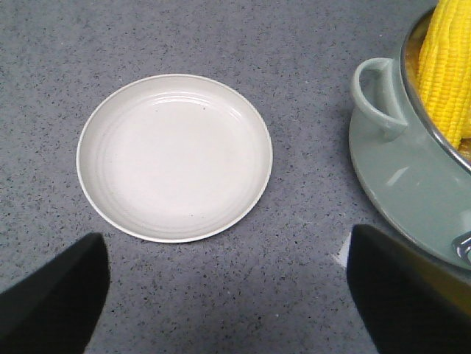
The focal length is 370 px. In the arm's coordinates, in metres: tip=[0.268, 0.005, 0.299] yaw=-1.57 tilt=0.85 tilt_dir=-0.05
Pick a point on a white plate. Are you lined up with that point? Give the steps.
White plate: pixel (175, 155)
Where the gripper would land if lowered straight down: (207, 313)
Gap right in the picture ≈ -0.038 m
Gap up in the picture ≈ 0.155 m
Picture right, in the arm's axes = (cos(yaw), sin(yaw)) = (cos(-1.57), sin(-1.57)) = (0.001, -1.000)
Picture up, in the arm's axes = (-sin(yaw), cos(yaw)) = (1.000, 0.001)
Move = gap right * picture right + gap up * picture up = -0.038 * (0.001, -1.000) + 0.155 * (1.000, 0.001) = (0.155, 0.038) m
New position = tip + move = (0.268, 0.005) + (0.155, 0.038) = (0.423, 0.043) m
Length of the move = sqrt(0.155^2 + 0.038^2) = 0.160 m
Lined up (within 0.02 m)? 0.160 >= 0.02, so no
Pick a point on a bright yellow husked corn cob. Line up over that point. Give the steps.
Bright yellow husked corn cob: pixel (444, 71)
Where the gripper would land if lowered straight down: (207, 313)
Gap right in the picture ≈ 0.188 m
Gap up in the picture ≈ 0.177 m
Picture right, in the arm's axes = (cos(yaw), sin(yaw)) = (cos(-1.57), sin(-1.57)) = (0.001, -1.000)
Picture up, in the arm's axes = (-sin(yaw), cos(yaw)) = (1.000, 0.001)
Move = gap right * picture right + gap up * picture up = 0.188 * (0.001, -1.000) + 0.177 * (1.000, 0.001) = (0.177, -0.188) m
New position = tip + move = (0.268, 0.005) + (0.177, -0.188) = (0.445, -0.183) m
Length of the move = sqrt(0.177^2 + (-0.188)^2) = 0.258 m
Lined up already (within 0.02 m)? 0.258 >= 0.02, so no
